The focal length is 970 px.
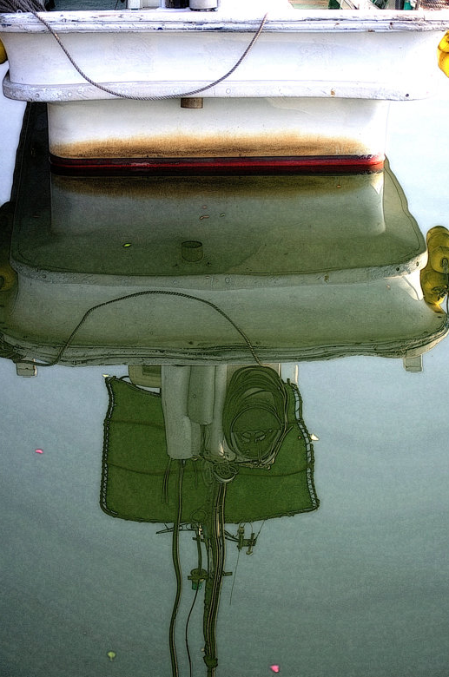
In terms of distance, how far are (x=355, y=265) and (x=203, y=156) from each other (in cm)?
132

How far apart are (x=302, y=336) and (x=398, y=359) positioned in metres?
0.43

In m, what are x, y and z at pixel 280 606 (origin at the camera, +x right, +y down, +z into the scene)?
(0.17, 0.79, 2.85)

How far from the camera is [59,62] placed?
5.03 meters

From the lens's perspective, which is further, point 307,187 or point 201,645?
point 307,187

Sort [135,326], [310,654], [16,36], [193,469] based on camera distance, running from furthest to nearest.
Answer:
[16,36] → [135,326] → [193,469] → [310,654]

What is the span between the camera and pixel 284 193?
5547 mm

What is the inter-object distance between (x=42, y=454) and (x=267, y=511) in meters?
0.87

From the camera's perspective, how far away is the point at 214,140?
18.3 ft

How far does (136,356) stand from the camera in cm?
400

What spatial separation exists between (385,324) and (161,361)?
106 centimetres

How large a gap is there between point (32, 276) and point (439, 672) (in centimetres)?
284

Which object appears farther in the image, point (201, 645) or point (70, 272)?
point (70, 272)

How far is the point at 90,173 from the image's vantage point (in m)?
5.69

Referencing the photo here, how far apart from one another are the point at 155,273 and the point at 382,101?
1.87m

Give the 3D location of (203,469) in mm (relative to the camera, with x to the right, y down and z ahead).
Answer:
(-74, 466, 3455)

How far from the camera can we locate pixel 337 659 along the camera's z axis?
2674 millimetres

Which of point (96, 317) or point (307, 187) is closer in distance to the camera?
point (96, 317)

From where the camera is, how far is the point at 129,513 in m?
3.26

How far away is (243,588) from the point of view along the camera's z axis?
2.93 m

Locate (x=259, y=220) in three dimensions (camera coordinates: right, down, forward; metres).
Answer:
(0.18, -0.63, 5.21)

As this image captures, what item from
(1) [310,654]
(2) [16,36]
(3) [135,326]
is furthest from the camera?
(2) [16,36]

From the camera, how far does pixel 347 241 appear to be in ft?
16.5
